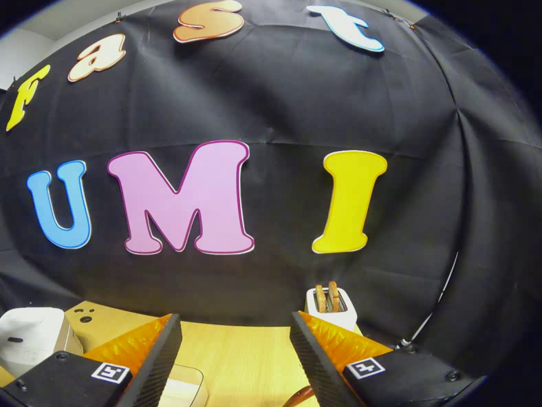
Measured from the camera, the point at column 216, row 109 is 18.4 in away.
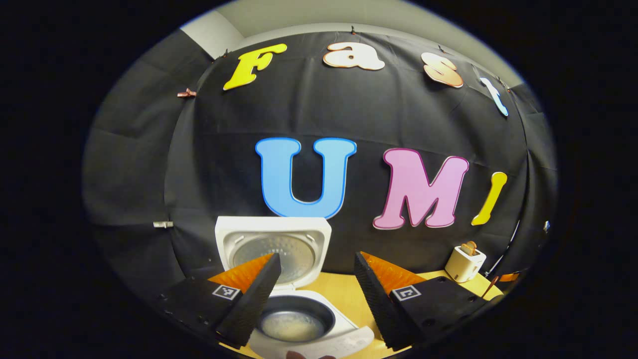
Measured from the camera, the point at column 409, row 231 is 19.2 in away.
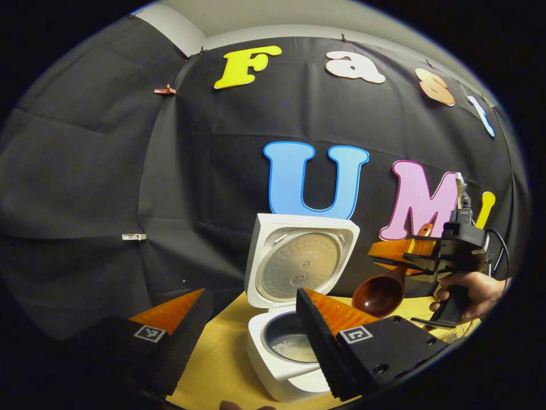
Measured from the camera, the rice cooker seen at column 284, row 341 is 13.2 in away.
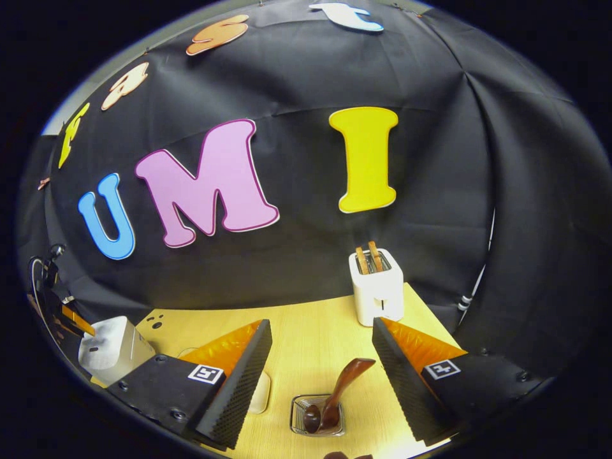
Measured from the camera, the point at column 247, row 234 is 20.8 in away.
